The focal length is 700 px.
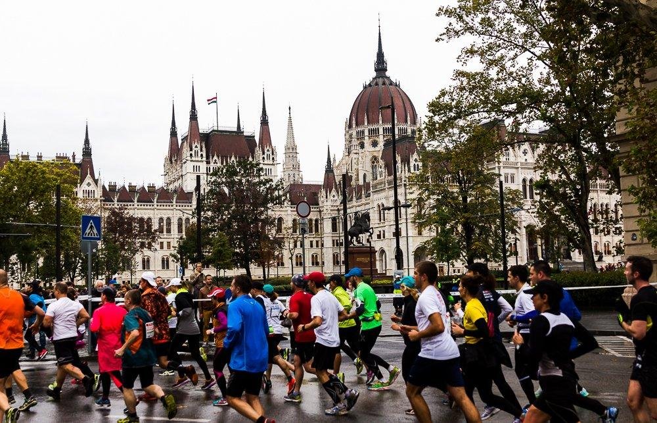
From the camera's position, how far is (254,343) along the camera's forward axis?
25.0 ft

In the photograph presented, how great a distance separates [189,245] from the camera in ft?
254

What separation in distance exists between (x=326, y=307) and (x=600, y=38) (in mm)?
10443

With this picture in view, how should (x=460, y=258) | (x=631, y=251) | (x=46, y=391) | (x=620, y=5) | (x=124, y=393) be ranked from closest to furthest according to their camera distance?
(x=124, y=393)
(x=46, y=391)
(x=620, y=5)
(x=631, y=251)
(x=460, y=258)

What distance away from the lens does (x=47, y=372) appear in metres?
14.1

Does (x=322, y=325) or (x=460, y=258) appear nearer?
(x=322, y=325)

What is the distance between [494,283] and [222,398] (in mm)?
4232

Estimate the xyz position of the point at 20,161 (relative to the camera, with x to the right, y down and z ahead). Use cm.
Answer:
(-2582, -418, 5828)

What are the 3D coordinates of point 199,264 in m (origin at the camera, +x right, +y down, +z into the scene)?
(-3.29, 1.35, 17.72)

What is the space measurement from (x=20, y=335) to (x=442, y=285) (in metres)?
6.09

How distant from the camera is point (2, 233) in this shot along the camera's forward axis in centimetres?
5147

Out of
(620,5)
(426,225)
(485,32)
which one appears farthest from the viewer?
(426,225)

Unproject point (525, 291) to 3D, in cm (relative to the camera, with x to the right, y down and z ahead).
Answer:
(217, 88, 769)

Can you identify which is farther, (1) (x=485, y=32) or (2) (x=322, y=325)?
(1) (x=485, y=32)

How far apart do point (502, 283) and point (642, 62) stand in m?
29.3

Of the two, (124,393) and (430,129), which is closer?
(124,393)

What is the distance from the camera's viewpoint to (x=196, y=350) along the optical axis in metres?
11.6

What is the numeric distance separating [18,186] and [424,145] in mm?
32718

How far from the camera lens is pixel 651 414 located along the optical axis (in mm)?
6770

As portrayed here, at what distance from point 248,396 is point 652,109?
11.8m

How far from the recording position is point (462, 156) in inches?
1055

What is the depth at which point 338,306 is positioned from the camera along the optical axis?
9.90 meters

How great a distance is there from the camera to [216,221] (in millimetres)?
64625
